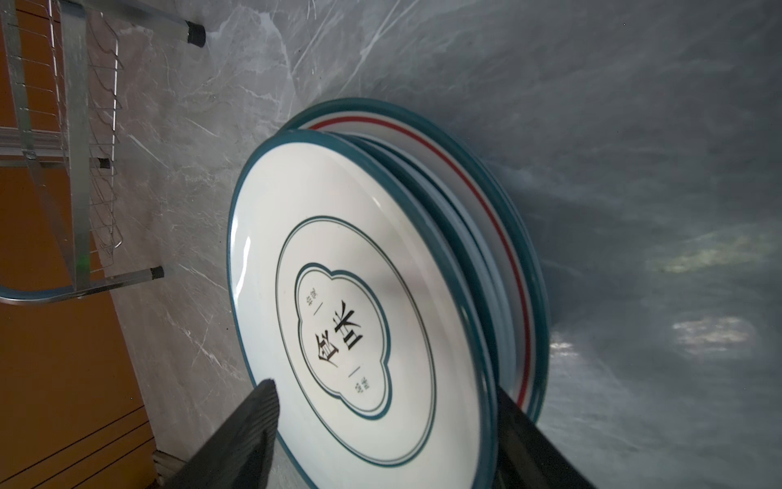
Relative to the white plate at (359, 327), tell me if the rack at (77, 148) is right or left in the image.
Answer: Left
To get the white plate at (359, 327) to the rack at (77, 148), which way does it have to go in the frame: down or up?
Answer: Up
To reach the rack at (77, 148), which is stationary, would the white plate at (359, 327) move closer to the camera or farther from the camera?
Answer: Farther
